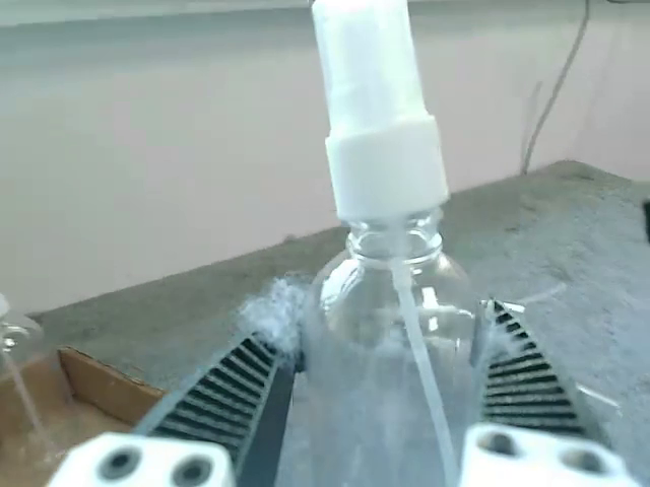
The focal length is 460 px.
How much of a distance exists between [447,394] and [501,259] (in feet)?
1.244

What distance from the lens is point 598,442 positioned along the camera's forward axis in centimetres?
7.4

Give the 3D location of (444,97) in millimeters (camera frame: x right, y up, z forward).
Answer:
(149, 180, 573)

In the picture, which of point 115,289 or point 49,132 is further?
point 115,289

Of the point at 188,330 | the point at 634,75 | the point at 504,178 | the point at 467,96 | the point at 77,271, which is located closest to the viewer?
the point at 188,330

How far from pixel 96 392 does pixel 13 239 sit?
0.189 m

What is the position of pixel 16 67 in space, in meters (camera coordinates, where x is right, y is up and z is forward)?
(-0.247, 0.141, 0.366)

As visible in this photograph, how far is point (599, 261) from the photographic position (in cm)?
43.7

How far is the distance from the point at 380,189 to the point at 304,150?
1.408 feet

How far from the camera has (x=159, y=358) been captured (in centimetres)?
35.6

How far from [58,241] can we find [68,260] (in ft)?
0.064

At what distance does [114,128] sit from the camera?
414 millimetres

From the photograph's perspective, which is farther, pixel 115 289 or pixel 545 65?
pixel 545 65

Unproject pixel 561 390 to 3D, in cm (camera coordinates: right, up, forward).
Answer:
(4.5, -2.8, 8.7)

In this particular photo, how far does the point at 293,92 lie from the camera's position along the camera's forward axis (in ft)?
1.574

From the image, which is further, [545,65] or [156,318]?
[545,65]

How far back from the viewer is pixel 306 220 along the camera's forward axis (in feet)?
1.751

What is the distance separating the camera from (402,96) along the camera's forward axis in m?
0.085

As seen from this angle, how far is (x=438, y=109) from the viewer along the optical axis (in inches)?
22.58

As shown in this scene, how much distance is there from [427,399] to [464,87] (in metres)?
0.551

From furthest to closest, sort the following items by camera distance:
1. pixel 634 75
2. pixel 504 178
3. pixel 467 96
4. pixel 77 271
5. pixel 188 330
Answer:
pixel 634 75, pixel 504 178, pixel 467 96, pixel 77 271, pixel 188 330

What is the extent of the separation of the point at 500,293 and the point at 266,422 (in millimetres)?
347

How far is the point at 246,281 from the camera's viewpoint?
0.453 meters
